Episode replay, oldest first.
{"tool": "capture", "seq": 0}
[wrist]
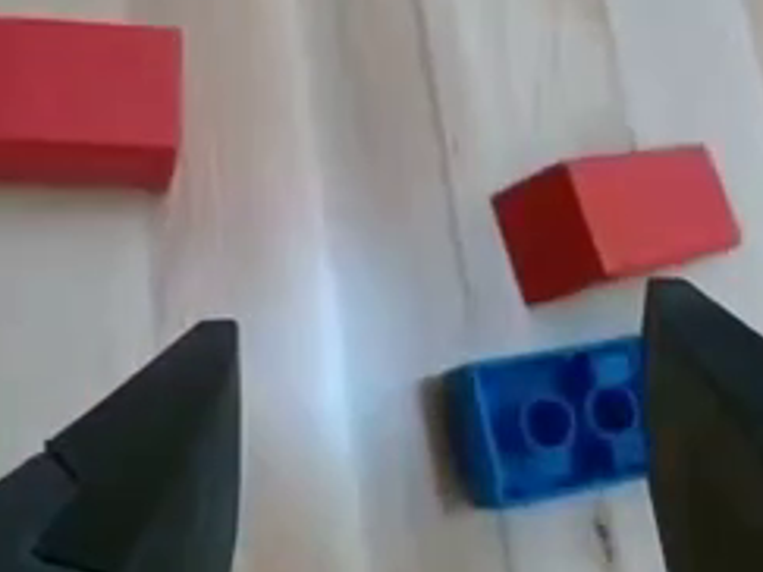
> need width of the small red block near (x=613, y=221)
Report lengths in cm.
approximately 3.1 cm
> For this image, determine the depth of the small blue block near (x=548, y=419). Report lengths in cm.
approximately 22.8 cm
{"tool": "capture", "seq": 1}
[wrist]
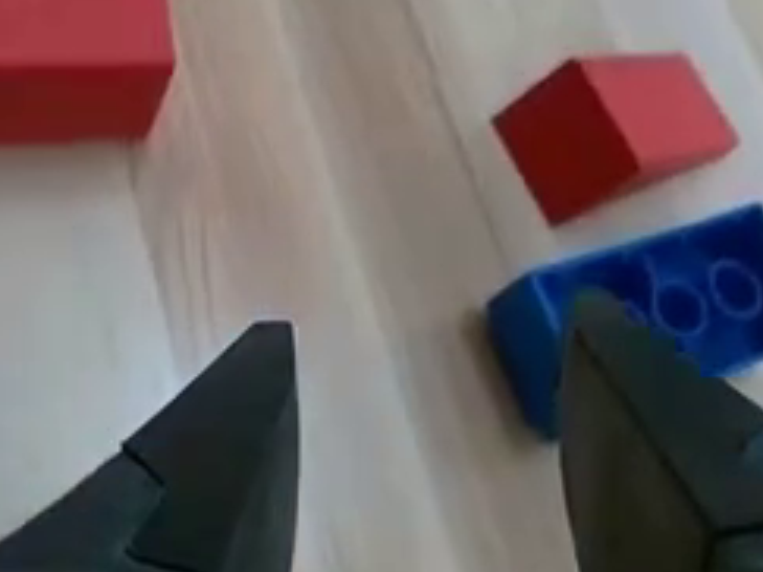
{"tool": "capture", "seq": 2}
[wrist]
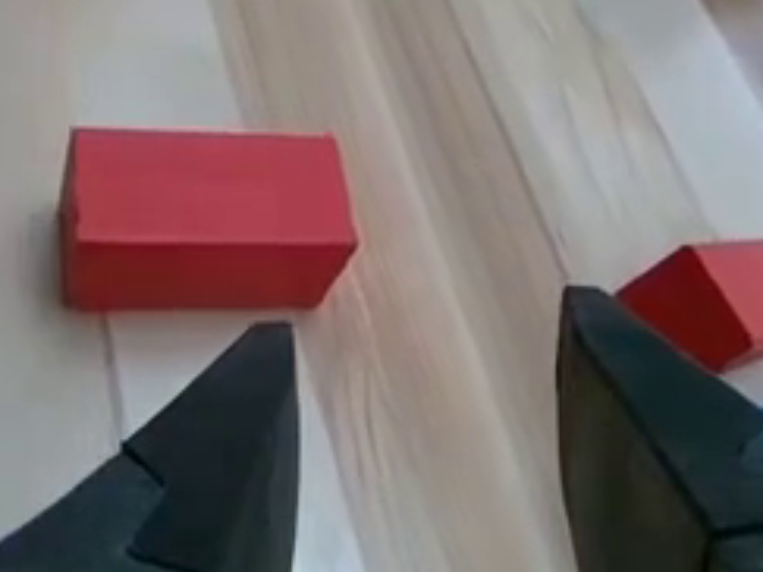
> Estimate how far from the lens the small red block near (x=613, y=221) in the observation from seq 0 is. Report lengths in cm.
approximately 24.2 cm
